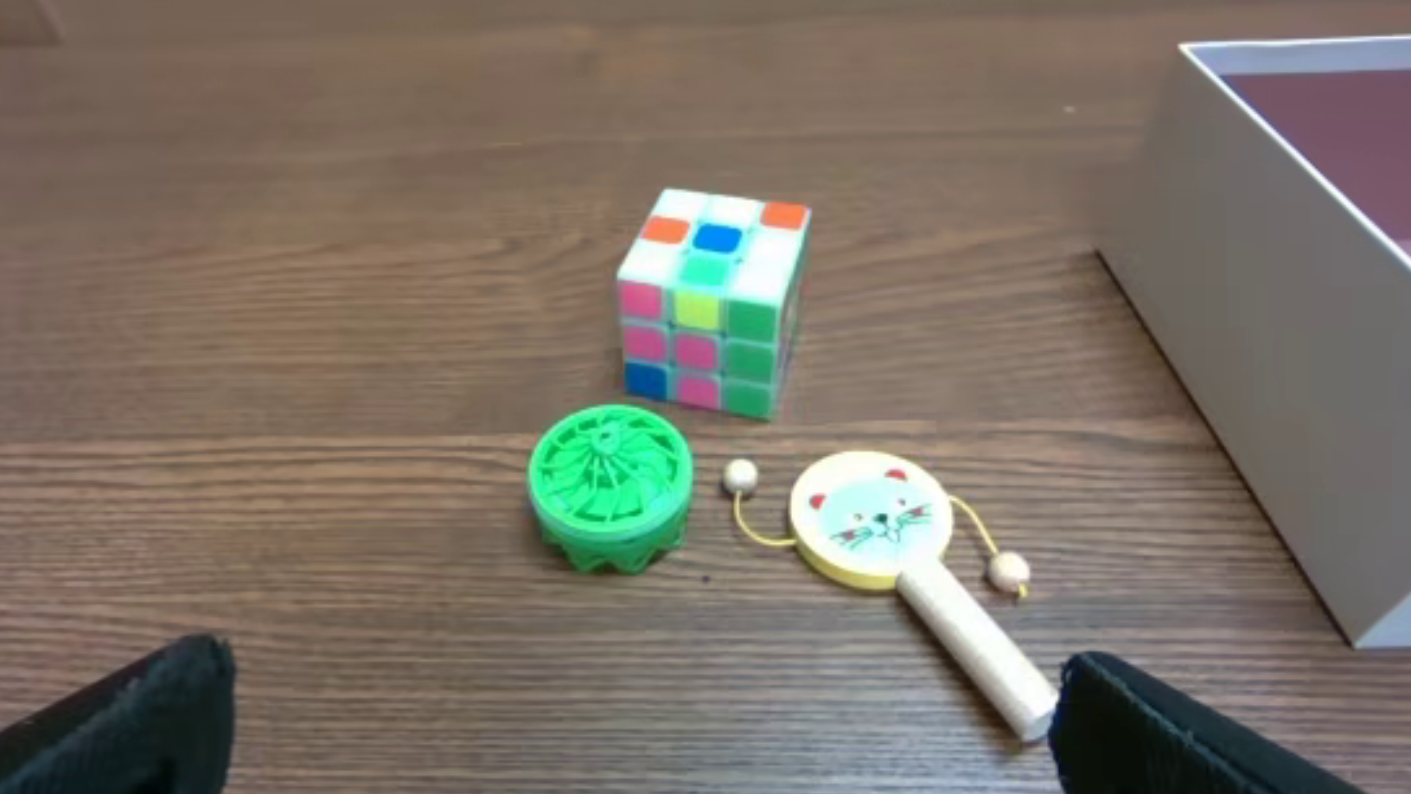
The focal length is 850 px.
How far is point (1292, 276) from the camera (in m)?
0.25
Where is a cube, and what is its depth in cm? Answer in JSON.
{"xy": [711, 263], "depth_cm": 28.2}
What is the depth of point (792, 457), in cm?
29.4
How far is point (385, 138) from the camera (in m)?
0.47
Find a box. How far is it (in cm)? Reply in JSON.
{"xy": [1287, 250], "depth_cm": 25.1}
